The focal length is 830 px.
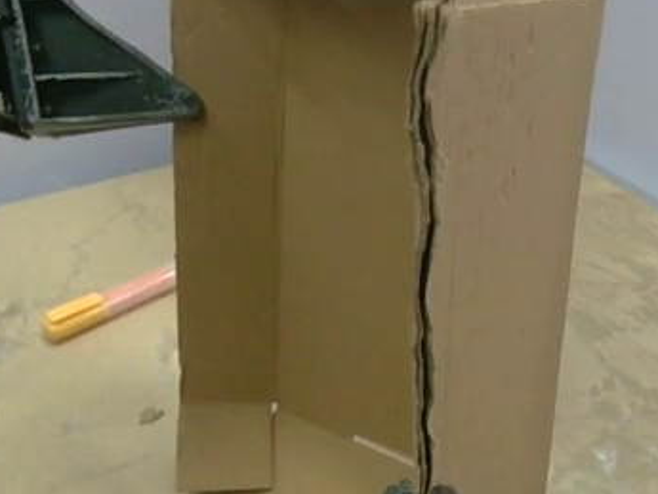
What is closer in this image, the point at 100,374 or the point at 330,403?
the point at 330,403

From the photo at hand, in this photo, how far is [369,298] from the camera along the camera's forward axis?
0.42 meters

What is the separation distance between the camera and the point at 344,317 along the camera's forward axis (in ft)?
1.43

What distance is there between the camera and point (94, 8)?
801 millimetres

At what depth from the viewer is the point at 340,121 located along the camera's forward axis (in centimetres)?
40.6

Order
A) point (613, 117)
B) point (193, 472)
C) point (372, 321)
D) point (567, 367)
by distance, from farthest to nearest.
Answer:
point (613, 117) > point (567, 367) > point (193, 472) > point (372, 321)

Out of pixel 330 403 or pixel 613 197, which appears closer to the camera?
pixel 330 403

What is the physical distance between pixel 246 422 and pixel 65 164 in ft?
1.47

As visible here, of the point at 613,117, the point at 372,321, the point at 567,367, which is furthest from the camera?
the point at 613,117

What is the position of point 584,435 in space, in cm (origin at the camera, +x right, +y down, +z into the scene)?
(16.2, 12.0, 50.3)

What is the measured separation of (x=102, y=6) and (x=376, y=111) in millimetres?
492

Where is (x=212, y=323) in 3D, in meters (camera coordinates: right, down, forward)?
(-0.064, 0.044, 0.476)

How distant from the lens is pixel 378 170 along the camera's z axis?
0.40m

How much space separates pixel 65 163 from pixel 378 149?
52.7 centimetres

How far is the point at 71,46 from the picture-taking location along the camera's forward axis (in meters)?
0.44

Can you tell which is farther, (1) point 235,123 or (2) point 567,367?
(2) point 567,367

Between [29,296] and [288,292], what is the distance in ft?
1.01

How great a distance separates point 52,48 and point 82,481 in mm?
249

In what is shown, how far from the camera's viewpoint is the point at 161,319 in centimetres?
64.5

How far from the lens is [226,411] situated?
1.611ft

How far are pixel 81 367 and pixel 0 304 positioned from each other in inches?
4.56

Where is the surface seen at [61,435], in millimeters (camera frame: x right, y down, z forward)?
(-170, 122, 546)

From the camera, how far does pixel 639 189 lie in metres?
0.78
